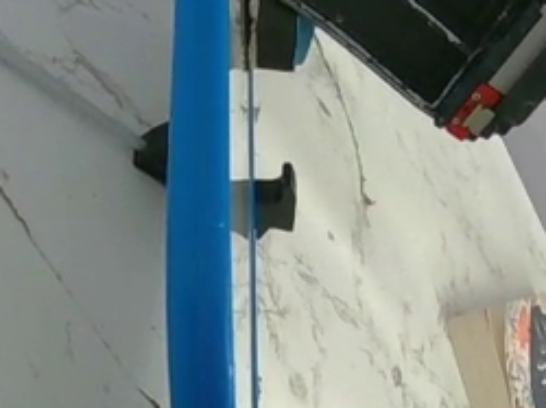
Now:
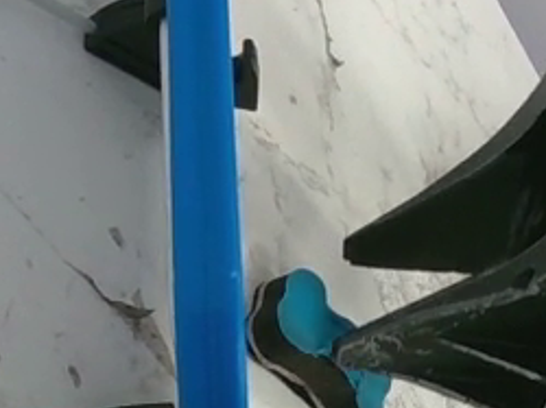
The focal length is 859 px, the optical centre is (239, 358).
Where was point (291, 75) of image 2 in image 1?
[330, 212]
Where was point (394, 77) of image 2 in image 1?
[415, 215]
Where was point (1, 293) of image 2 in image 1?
out of view
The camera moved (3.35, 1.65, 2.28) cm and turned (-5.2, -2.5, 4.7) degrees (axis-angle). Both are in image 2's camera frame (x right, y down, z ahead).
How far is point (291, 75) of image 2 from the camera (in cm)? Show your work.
In image 1: (330, 212)
Lens distortion: small
Without the rotation = (330, 212) rotated by (5.2, 2.5, -4.7) degrees = (354, 121)
Parallax in x = 354 - 291 = 63 px
Pixels from centre = 354 - 239 = 115 px
Depth = (focal length * move right - pixels from centre * move ahead) / parallax = (859 * 3.35 - 115 * 2.28) / 63 = (2877.65 - 262.2) / 63 = 2615.45 / 63 = 41.5 cm
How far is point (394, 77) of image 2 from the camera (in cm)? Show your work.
In image 1: (415, 215)
Lens distortion: small
Without the rotation = (415, 215) rotated by (5.2, 2.5, -4.7) degrees = (442, 116)
Parallax in x = 442 - 394 = 48 px
Pixels from centre = 442 - 239 = 203 px
Depth = (focal length * move right - pixels from centre * move ahead) / parallax = (859 * 3.35 - 203 * 2.28) / 48 = (2877.65 - 462.84) / 48 = 2414.81 / 48 = 50.3 cm
